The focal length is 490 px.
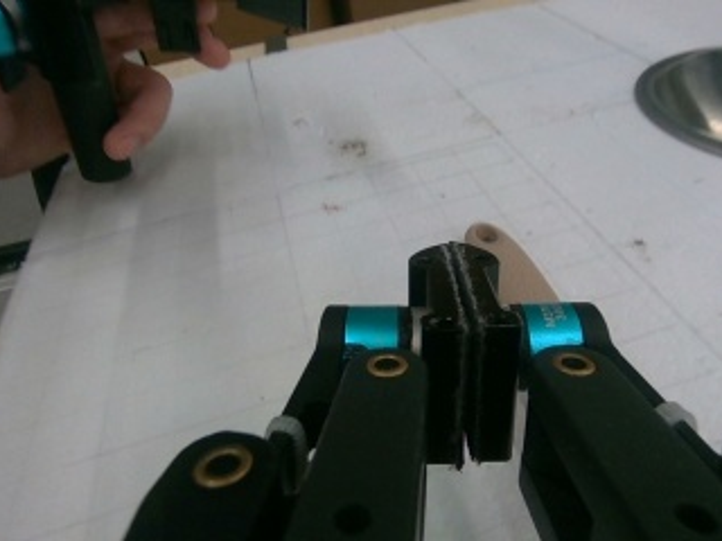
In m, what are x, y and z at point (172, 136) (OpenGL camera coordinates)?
(-0.120, 0.086, -0.324)

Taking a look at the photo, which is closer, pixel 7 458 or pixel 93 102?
pixel 7 458

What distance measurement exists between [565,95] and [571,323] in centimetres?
26.2

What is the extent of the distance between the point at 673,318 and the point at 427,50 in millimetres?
284

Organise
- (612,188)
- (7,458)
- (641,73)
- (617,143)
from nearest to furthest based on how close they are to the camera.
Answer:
1. (7,458)
2. (612,188)
3. (617,143)
4. (641,73)

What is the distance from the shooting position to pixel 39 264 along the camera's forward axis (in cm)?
24.4

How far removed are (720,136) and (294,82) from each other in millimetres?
272

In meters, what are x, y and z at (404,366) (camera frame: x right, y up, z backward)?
(0.006, -0.013, -0.067)

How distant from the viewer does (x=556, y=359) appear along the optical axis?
2.60 inches

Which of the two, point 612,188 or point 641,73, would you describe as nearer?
point 612,188

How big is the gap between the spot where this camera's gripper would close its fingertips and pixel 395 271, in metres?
0.091

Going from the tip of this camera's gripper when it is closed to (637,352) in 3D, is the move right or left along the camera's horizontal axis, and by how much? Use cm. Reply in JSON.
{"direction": "right", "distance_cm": 7.4}

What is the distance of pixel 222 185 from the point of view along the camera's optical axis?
271mm

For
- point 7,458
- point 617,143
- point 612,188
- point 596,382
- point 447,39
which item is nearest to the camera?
point 596,382

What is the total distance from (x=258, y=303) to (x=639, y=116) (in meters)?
0.228

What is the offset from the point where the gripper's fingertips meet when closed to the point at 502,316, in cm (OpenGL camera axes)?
(0.4, -0.1, 3.8)

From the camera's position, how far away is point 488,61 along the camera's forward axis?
0.342 metres

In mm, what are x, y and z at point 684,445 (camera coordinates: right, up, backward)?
(35, -19, -50)

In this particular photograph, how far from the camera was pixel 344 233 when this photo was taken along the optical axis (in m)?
0.226

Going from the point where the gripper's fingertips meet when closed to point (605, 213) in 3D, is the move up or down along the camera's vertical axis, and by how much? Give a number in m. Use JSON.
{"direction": "up", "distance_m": 0.032}

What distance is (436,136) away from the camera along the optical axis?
0.908 feet

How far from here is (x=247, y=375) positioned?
0.176m

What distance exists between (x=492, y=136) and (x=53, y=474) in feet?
0.801

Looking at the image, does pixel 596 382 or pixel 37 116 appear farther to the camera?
pixel 37 116

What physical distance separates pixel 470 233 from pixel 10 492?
7.00 inches

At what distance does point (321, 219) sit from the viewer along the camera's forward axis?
23.5 centimetres

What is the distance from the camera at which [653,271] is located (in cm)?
17.9
